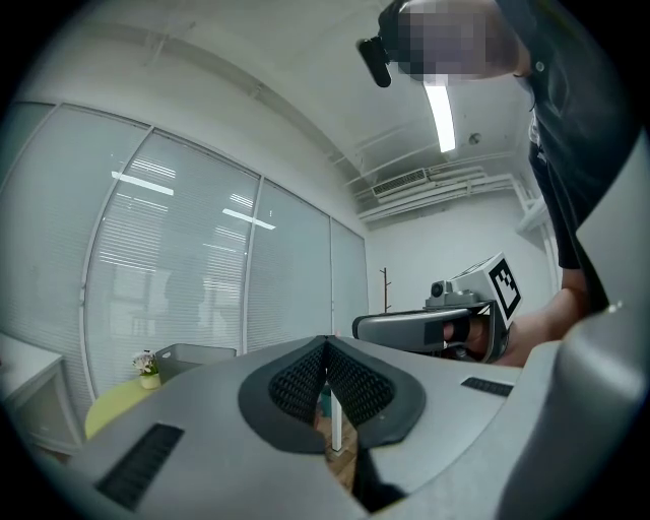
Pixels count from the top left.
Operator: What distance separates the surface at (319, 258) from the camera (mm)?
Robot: 1815 mm.
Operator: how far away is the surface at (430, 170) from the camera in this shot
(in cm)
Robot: 197.5 cm.
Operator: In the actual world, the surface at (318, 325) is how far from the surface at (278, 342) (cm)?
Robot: 51.7 cm.
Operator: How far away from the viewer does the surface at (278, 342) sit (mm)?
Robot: 1220 mm.
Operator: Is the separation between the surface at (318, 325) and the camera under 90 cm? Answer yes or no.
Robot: No.
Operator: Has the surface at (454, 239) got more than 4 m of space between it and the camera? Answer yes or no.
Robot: No.
